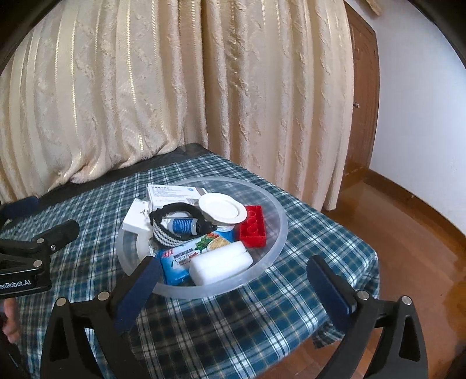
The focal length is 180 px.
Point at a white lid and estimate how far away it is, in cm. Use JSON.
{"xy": [222, 210], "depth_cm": 23.1}
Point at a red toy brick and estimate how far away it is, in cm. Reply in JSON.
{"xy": [252, 230], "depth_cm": 22.3}
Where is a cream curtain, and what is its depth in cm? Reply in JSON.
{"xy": [174, 87], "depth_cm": 46.5}
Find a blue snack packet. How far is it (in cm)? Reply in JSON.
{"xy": [180, 262], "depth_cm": 17.9}
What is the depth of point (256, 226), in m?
0.228
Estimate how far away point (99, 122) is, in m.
0.420
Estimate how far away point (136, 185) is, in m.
0.390
